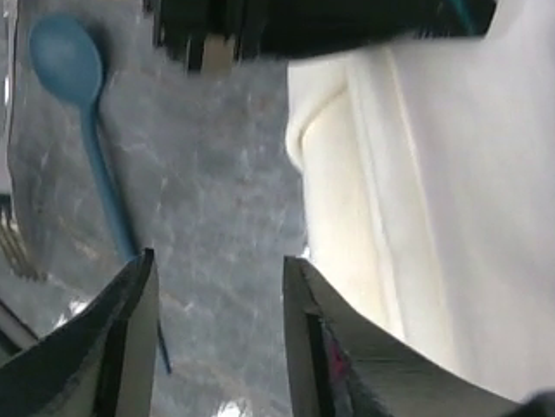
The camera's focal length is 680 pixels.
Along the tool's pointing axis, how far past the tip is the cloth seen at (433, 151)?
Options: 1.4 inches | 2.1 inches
2.1 inches
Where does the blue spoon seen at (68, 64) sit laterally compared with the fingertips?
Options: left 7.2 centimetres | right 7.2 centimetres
left 7.2 centimetres
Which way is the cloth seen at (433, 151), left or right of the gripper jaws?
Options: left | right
right
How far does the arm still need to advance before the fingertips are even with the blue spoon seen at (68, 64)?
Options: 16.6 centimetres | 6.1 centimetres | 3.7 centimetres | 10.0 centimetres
16.6 centimetres
